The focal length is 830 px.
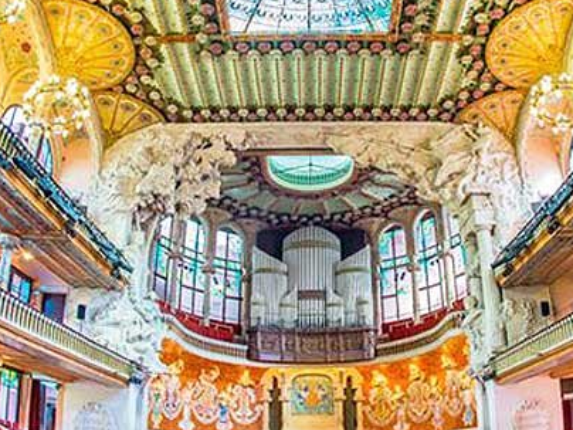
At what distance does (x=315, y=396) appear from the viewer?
101 ft

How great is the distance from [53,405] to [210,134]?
28.9 ft

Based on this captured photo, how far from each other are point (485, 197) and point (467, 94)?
9.89ft

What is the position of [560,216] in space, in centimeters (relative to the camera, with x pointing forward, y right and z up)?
(1851, 616, -3)

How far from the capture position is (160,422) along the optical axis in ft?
88.0

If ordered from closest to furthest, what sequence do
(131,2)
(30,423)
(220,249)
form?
(131,2), (30,423), (220,249)

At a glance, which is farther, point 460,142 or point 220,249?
point 220,249

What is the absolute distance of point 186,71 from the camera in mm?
21599

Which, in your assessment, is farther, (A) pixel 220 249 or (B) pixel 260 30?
(A) pixel 220 249

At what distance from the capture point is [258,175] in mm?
31157

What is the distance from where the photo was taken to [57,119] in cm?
1663

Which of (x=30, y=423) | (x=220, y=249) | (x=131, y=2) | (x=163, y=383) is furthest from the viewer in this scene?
(x=220, y=249)

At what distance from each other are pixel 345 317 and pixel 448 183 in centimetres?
979

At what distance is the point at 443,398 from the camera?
27351 millimetres

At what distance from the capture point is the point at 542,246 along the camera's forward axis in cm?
1963

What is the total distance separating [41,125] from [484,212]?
12.6 m

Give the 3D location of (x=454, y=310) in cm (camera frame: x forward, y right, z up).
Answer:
(2628, 531, -299)

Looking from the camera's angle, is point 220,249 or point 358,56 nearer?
point 358,56

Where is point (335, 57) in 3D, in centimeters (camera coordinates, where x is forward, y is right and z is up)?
(2102, 125, 400)

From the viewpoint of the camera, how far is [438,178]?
23.5 metres

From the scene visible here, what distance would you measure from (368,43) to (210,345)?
13.3 meters

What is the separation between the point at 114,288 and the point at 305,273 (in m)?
10.8

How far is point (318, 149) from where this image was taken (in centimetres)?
2412
